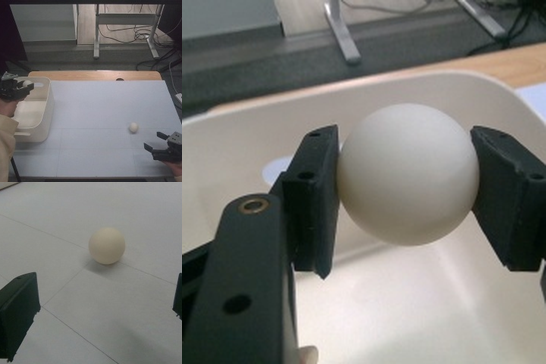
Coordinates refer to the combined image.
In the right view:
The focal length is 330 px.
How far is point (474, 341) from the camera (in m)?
0.223
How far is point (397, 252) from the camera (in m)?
0.261
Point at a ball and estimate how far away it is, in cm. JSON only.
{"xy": [408, 173], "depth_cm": 9.4}
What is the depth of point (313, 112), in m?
0.162
